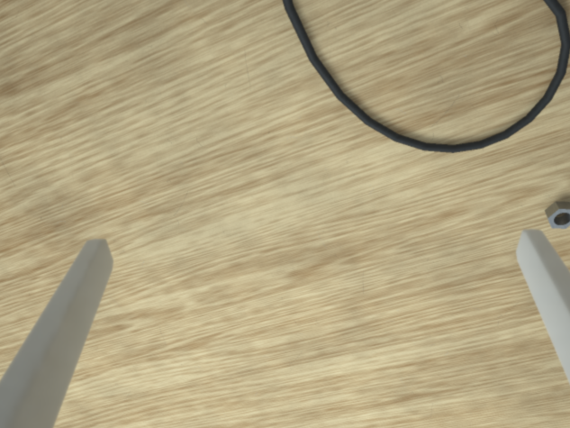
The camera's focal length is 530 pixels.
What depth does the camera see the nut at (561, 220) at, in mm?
338mm
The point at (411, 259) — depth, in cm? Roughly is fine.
38cm
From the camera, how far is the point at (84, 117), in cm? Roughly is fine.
33cm
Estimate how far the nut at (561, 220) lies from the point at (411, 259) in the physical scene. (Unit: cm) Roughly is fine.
10cm
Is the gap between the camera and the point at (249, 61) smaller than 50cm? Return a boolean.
true
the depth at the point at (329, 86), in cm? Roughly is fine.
30cm
